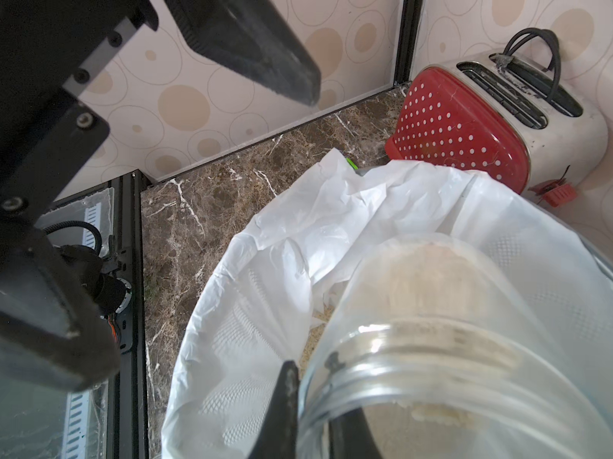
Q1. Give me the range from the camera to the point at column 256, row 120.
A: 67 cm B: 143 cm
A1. A: 67 cm

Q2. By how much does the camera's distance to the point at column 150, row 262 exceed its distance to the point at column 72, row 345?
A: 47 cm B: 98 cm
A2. A: 47 cm

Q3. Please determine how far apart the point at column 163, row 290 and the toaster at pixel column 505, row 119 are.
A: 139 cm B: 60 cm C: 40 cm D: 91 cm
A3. B: 60 cm

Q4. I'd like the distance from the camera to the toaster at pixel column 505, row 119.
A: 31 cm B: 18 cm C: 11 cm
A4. A: 31 cm

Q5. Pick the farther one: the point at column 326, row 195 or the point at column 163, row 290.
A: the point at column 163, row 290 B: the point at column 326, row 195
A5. A: the point at column 163, row 290

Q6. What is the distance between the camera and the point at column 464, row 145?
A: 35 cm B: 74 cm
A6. A: 35 cm

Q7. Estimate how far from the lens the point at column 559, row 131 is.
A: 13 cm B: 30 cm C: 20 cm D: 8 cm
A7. B: 30 cm

